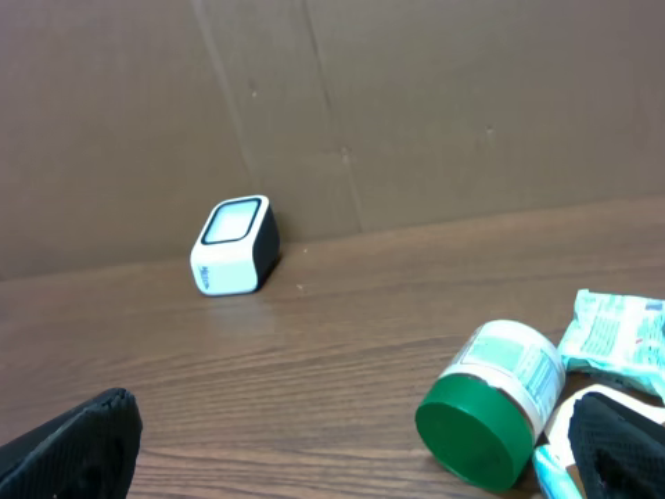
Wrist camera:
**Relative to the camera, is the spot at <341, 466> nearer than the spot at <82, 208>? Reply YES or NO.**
YES.

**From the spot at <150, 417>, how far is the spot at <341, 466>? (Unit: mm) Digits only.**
196

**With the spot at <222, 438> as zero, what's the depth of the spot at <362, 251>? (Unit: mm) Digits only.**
240

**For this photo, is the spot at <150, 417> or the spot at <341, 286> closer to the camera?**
spot at <150, 417>

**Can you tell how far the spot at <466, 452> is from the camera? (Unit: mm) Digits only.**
253

